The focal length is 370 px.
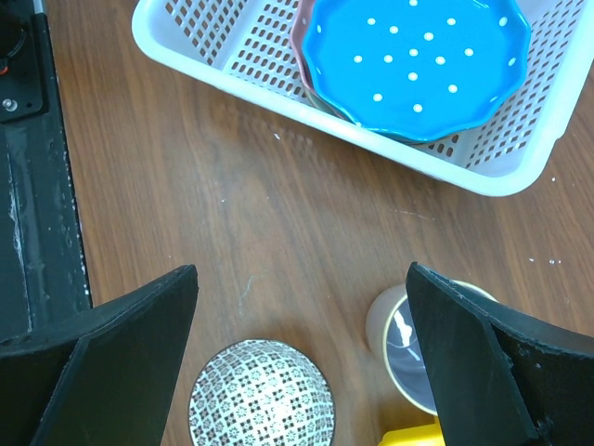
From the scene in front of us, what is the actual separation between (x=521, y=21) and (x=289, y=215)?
269 millimetres

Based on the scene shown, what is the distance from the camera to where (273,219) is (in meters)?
0.37

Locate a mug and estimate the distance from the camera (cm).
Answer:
[401, 337], 34.2 cm

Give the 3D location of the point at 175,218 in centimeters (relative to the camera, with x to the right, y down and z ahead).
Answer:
(-13.3, -1.0, 37.7)

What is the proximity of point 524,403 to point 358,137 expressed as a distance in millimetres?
223

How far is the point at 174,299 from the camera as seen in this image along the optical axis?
0.12 m

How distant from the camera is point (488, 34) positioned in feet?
1.08

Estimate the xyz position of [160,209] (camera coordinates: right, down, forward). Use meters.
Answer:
(-0.151, -0.020, 0.380)

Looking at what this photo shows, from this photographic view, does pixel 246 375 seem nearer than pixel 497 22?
Yes

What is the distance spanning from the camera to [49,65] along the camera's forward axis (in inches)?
16.36

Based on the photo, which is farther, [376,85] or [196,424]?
[376,85]

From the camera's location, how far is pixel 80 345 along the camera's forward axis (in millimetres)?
73

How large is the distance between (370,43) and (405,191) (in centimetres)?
14.5

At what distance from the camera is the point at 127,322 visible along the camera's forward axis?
0.09 m

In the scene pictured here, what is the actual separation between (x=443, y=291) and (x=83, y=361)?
0.313ft

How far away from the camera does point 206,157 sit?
386 mm

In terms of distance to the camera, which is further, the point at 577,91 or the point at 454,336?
the point at 577,91

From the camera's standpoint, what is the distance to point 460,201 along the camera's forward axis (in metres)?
0.36
